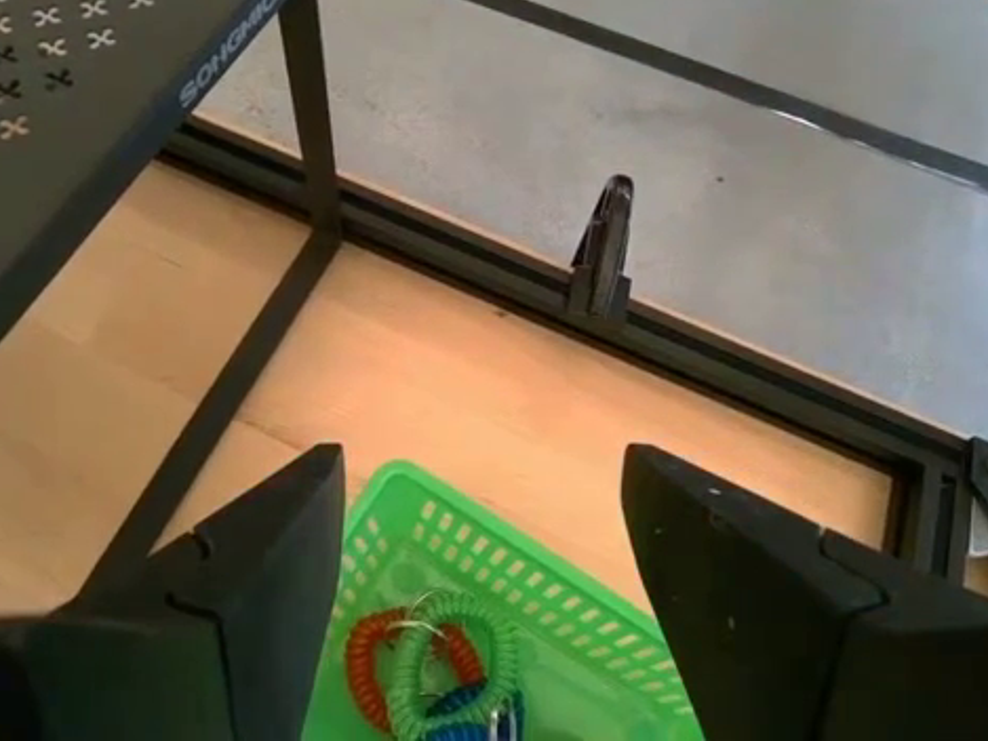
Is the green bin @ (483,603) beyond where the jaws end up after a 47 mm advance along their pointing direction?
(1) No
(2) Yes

(2) Yes

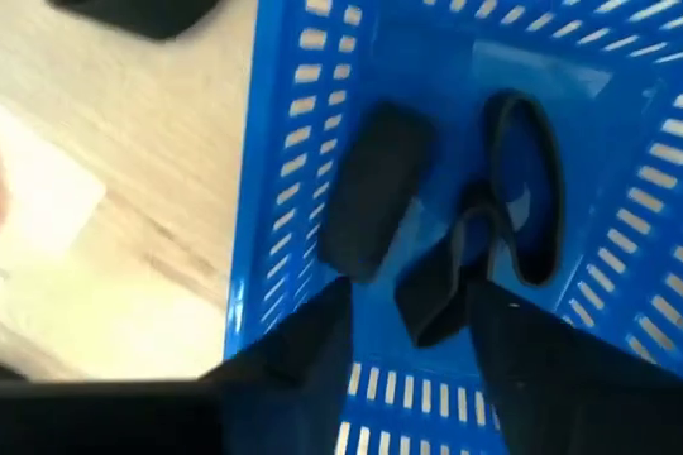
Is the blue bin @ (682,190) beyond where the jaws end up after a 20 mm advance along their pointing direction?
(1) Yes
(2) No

(2) No

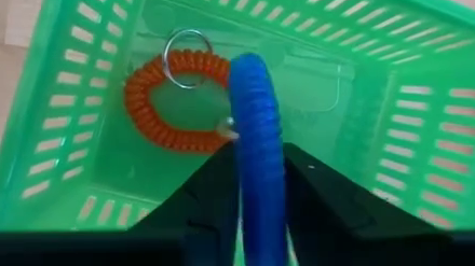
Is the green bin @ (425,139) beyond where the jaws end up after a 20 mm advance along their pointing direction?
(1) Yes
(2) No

(1) Yes

